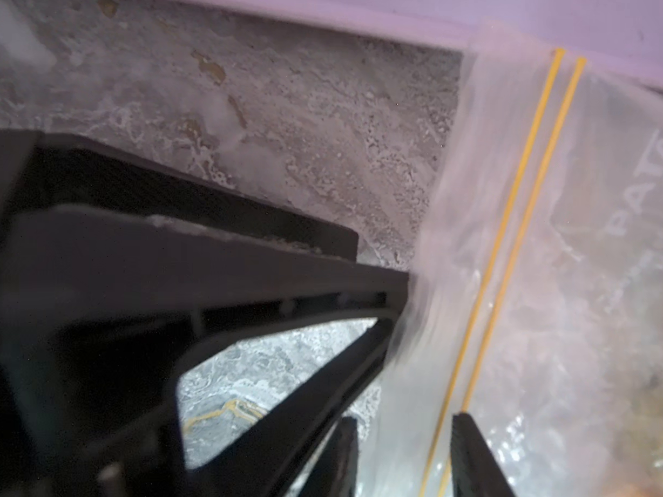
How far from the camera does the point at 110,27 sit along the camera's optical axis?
0.126 meters

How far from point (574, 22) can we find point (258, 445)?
140 millimetres

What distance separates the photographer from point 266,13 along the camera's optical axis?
0.349 ft

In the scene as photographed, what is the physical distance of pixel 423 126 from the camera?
12.0 cm

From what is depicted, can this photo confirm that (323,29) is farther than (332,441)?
Yes

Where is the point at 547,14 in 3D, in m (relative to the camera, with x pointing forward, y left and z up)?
(0.101, -0.068, 0.069)

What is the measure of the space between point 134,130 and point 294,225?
2.59 inches

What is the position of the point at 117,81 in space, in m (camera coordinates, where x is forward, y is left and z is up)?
(0.131, 0.067, 0.051)

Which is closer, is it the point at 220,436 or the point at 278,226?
the point at 278,226

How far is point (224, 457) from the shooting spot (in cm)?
8.0

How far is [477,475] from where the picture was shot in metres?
0.071

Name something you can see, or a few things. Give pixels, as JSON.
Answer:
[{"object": "bag", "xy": [610, 249]}]

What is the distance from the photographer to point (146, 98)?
0.131 metres

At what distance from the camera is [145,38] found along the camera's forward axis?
12.5 centimetres

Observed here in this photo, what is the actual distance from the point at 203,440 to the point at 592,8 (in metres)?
0.210

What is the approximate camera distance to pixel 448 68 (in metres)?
0.113
